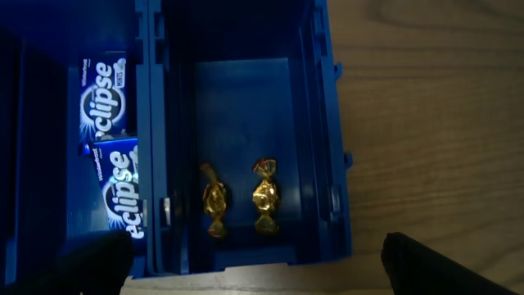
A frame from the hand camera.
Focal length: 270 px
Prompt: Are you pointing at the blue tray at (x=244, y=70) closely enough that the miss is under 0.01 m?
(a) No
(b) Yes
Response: a

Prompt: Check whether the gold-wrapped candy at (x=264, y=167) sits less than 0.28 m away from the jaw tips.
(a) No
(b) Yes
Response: b

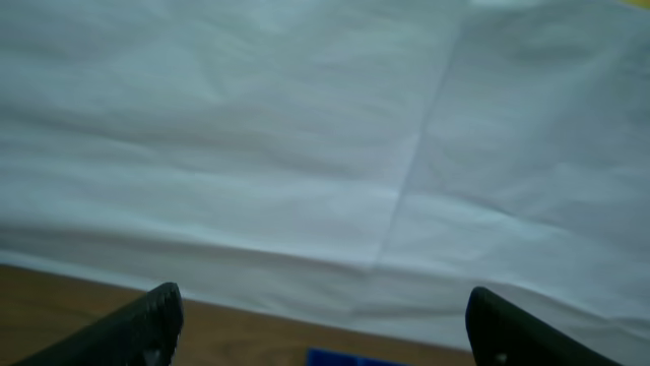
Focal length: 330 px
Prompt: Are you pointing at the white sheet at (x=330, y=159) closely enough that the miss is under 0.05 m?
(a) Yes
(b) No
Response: b

